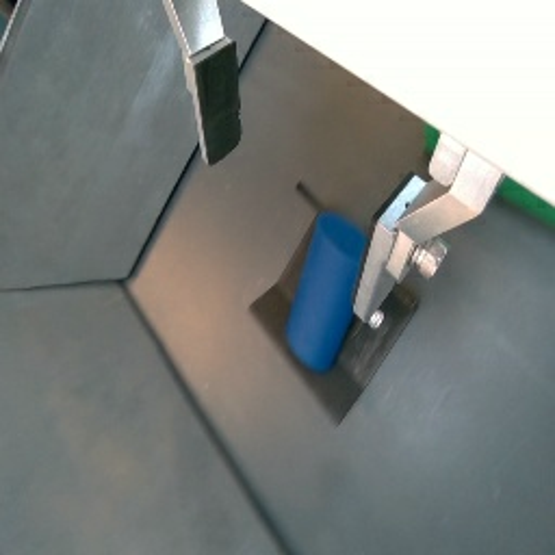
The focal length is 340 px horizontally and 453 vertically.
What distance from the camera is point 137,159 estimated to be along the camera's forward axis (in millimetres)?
413

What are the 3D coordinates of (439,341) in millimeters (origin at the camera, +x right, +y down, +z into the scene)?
(151, 43, 302)

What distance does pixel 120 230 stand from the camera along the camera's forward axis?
0.43m

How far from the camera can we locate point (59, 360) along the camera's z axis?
1.299ft

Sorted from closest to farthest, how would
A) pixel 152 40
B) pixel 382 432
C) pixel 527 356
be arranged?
pixel 527 356
pixel 382 432
pixel 152 40

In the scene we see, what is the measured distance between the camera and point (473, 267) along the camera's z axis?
295 mm

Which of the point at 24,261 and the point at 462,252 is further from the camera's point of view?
the point at 24,261

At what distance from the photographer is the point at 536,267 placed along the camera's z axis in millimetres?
277

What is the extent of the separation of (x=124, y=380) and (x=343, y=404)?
254mm

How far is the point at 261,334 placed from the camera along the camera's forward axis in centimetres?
37.4

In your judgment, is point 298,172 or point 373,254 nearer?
point 373,254

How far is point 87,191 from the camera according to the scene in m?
0.41

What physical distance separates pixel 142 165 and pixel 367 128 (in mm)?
267

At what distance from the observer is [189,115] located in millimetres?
408

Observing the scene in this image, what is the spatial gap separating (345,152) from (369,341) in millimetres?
146

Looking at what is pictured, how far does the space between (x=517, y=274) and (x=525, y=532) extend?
0.508ft

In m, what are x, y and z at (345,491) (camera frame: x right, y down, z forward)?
(0.072, 0.155, 0.325)

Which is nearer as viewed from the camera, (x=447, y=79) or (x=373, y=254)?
(x=447, y=79)

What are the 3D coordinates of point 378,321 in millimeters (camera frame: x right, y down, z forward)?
(98, 31, 309)

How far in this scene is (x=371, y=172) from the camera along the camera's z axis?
338mm

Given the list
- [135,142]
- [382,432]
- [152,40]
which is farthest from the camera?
[135,142]

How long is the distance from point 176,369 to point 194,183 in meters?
0.18

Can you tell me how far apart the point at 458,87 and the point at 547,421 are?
29.0 centimetres
